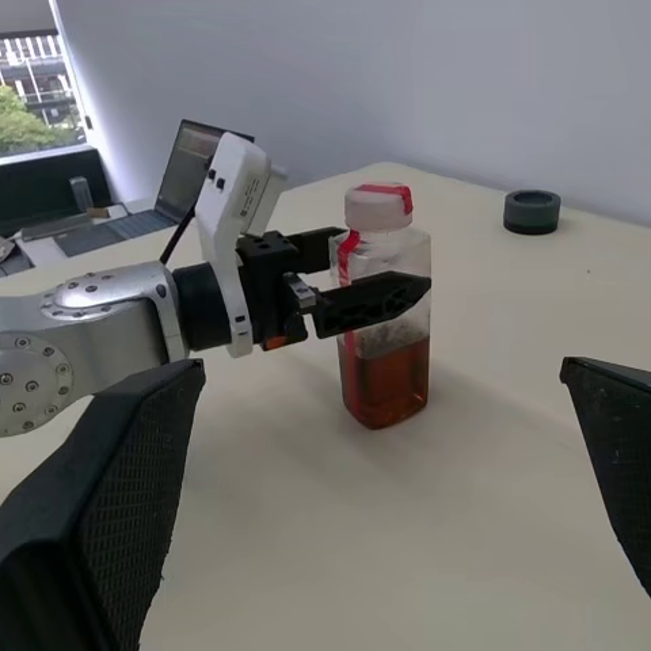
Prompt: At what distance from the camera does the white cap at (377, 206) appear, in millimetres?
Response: approximately 295 millimetres

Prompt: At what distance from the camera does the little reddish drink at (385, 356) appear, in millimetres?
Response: approximately 336 millimetres

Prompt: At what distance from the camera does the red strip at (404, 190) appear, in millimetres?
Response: approximately 298 millimetres

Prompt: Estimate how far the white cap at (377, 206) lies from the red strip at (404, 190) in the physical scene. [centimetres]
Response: approximately 1.8 centimetres

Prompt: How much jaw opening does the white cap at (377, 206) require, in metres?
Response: approximately 0.038 metres

